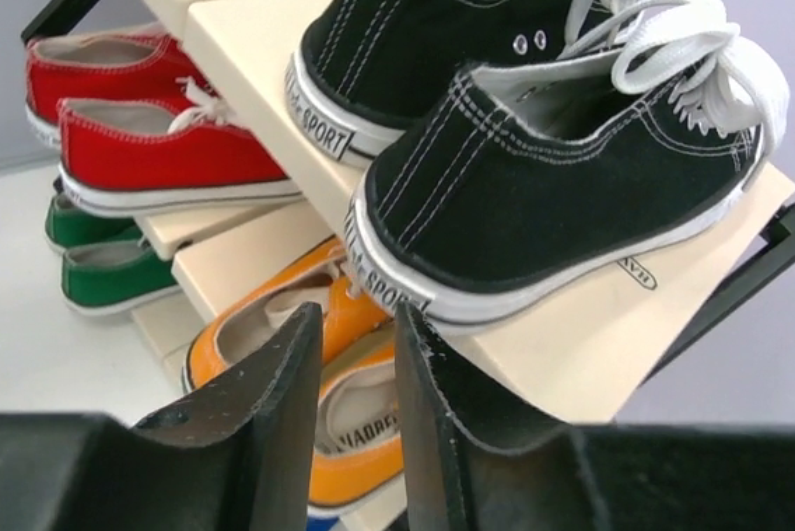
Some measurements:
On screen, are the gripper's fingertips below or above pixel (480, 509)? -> Above.
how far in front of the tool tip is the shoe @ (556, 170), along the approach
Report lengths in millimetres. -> About 29 mm.
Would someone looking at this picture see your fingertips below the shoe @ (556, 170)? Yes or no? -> Yes.
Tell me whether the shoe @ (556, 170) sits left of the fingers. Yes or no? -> No.
